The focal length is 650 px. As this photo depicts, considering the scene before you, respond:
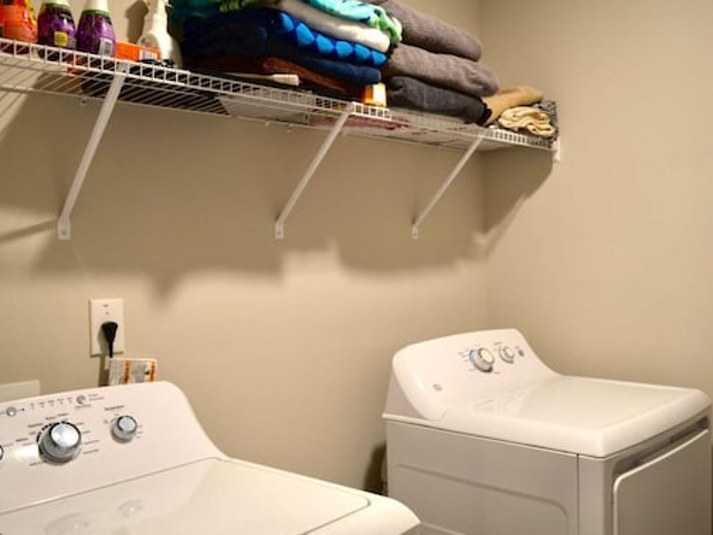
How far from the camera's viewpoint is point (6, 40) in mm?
1071

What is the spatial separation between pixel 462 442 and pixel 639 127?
3.69ft

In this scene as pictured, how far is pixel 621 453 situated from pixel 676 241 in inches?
31.8

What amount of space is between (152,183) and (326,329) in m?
0.64

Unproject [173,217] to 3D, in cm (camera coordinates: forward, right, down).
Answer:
(153, -43, -12)

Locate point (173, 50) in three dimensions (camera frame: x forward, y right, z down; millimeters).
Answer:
(1414, -396, -469)

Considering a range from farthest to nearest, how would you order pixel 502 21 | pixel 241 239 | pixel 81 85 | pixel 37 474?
pixel 502 21
pixel 241 239
pixel 81 85
pixel 37 474

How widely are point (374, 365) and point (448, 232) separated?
0.57m

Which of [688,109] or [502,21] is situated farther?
[502,21]

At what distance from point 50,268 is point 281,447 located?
29.4 inches

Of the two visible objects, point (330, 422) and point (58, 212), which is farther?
point (330, 422)

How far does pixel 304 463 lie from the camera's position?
5.86ft

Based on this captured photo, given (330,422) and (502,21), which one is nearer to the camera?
(330,422)

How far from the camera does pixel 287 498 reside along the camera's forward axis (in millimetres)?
1087

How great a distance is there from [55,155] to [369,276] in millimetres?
941

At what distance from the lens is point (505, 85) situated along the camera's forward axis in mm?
2335

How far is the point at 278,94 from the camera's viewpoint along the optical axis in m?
1.42

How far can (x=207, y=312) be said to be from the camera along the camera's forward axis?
1584 millimetres

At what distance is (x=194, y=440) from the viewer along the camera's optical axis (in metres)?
1.35

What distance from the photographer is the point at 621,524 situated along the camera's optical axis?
139 cm

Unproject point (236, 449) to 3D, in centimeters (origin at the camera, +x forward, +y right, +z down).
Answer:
(164, -30, 45)

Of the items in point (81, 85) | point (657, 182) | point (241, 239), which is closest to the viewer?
point (81, 85)

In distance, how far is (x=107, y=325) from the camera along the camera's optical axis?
140cm
